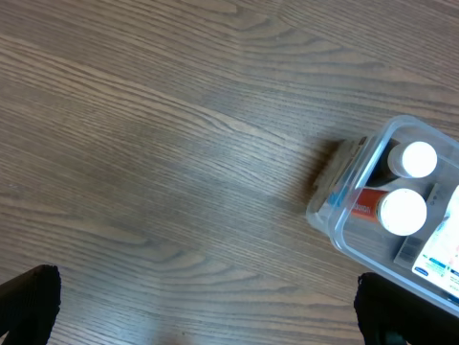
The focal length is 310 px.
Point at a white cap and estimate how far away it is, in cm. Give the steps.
Position in the image: (402, 206)
Endpoints: (381, 223), (424, 201)
Span in the image = √((424 − 381)² + (223 − 201)²) = 48 px
Real span ≈ 3.4 cm
Depth = focal length × real span ÷ span in the image = 310 × 3.4 ÷ 48 = 22.0 cm
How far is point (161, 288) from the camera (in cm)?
35.3
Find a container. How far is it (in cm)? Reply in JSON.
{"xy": [384, 250], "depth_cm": 36.9}
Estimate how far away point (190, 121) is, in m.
0.351
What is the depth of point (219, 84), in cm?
35.3
